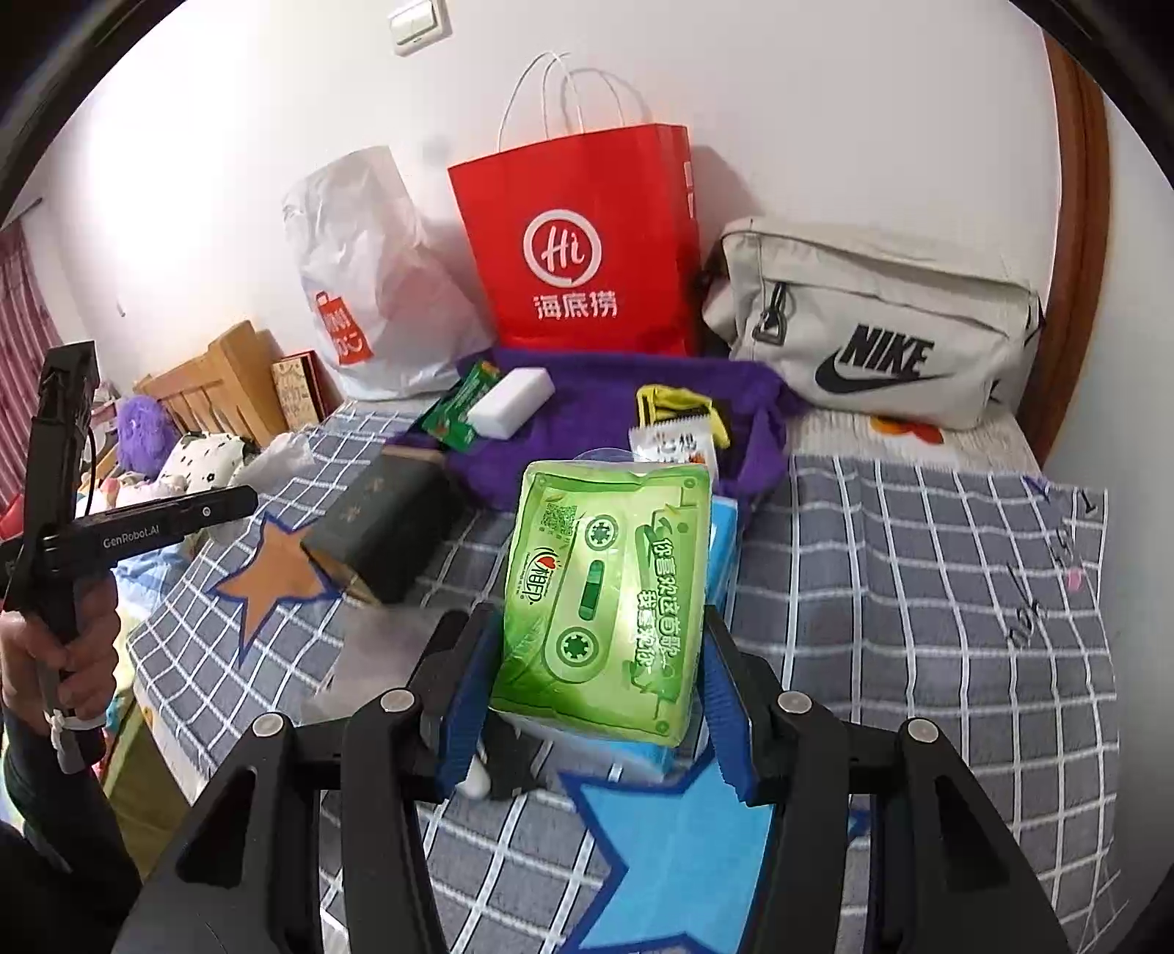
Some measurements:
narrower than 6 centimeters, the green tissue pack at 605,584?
Yes.

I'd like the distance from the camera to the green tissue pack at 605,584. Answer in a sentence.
The distance between the lens and the green tissue pack at 605,584 is 10.6 centimeters.

